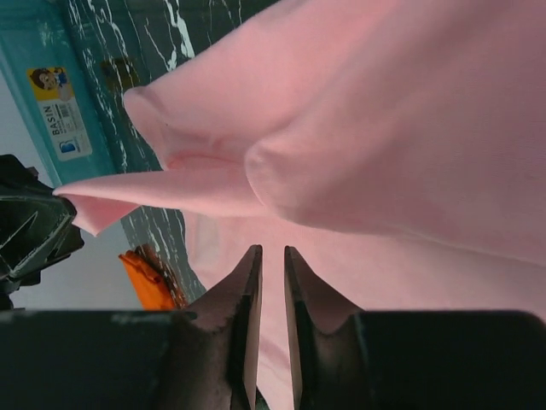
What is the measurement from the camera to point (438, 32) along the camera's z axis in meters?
0.104

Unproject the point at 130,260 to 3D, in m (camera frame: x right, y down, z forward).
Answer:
(-0.297, 0.104, 0.675)

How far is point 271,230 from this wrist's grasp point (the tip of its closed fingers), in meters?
0.078

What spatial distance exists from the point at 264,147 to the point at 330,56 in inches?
2.54

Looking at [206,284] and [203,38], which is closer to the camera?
[203,38]

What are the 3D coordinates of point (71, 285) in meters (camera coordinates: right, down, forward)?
(-0.445, 0.167, 0.718)

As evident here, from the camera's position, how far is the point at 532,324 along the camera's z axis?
34 millimetres

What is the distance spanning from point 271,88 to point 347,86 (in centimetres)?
5.2

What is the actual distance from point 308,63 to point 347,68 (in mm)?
23

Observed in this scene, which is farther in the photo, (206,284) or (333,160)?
(206,284)

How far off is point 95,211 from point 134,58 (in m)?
0.160

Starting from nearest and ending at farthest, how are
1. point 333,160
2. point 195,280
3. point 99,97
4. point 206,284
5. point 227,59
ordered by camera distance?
point 333,160, point 227,59, point 206,284, point 195,280, point 99,97

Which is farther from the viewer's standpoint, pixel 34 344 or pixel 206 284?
pixel 206 284

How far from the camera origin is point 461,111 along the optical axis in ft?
0.351

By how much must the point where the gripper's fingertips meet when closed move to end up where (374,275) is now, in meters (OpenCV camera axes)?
(0.050, 0.014, 0.017)

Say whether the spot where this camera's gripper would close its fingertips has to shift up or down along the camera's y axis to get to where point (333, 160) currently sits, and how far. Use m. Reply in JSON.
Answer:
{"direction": "up", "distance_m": 0.042}

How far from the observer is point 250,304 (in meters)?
0.085

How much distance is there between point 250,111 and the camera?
0.196m

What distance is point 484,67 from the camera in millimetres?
98

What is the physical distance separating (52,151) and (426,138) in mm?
515

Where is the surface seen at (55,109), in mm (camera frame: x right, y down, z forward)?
(-309, -139, 463)

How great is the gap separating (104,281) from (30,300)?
5.50 inches

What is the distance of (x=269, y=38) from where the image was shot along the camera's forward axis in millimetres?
161

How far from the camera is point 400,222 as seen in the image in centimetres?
14.2

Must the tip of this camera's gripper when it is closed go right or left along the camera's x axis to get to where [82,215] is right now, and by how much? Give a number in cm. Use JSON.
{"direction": "left", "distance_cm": 13.3}

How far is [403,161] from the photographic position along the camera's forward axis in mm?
130

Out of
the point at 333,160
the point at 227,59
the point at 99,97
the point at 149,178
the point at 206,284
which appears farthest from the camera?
the point at 99,97
